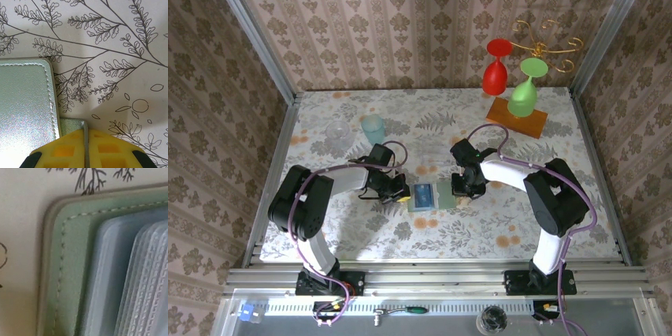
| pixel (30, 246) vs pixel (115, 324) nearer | pixel (30, 246) |
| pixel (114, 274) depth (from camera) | 0.086 meters |
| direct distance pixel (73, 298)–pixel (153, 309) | 0.020 meters |
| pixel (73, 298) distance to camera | 0.084 meters |
